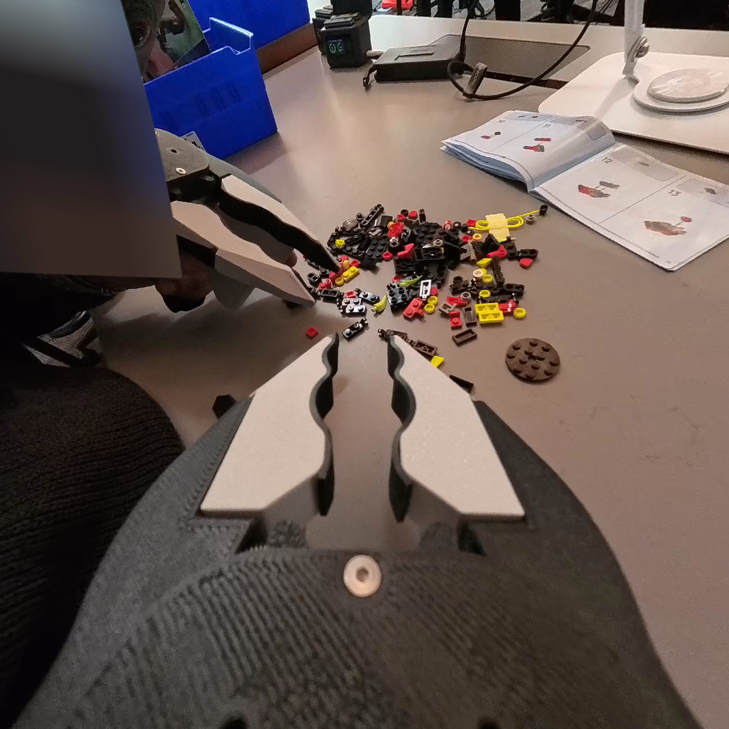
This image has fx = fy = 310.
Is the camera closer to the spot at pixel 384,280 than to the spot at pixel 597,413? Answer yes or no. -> No.
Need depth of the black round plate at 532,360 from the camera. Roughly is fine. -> Approximately 20 cm.
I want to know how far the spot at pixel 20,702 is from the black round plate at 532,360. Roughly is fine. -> Approximately 30 cm.
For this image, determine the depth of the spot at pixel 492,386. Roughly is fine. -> Approximately 20 cm.
